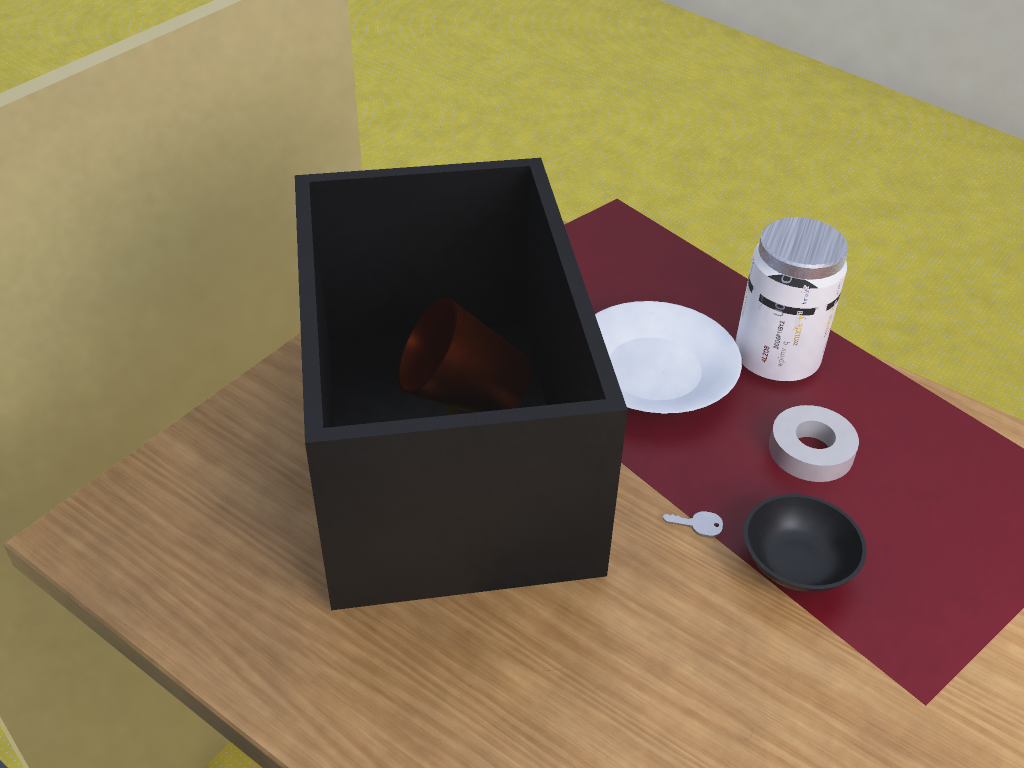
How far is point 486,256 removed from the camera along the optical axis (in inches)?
37.60

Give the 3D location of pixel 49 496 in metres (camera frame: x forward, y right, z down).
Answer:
(1.133, -0.473, 0.115)

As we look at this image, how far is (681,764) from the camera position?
2.305ft

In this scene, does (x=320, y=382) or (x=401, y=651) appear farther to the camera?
(x=401, y=651)

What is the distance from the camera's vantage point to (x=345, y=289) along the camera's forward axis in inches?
37.58

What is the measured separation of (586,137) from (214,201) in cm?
191.0

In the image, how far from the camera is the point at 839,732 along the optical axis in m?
0.721

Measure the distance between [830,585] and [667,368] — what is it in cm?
26.5

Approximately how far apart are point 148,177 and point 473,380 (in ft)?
1.434

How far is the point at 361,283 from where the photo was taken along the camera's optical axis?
95.3 centimetres

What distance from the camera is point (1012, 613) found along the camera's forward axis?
79.2 centimetres

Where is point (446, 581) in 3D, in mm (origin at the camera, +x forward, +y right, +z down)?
(782, -46, 140)

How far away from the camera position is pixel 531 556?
779 mm

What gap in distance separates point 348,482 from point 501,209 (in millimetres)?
322

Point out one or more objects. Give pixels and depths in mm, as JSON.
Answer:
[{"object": "plate", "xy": [668, 356], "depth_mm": 983}, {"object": "jar", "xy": [791, 298], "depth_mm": 899}]

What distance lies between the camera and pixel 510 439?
69.5 centimetres

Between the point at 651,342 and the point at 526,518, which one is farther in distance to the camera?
the point at 651,342

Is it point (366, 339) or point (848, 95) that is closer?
point (366, 339)
